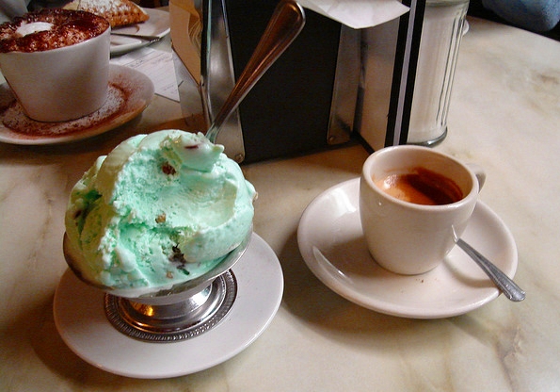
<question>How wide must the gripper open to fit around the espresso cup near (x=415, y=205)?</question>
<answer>approximately 2.8 inches</answer>
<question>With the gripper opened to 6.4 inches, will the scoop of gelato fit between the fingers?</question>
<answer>yes</answer>
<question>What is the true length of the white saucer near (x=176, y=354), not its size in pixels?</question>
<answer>approximately 4.8 inches</answer>
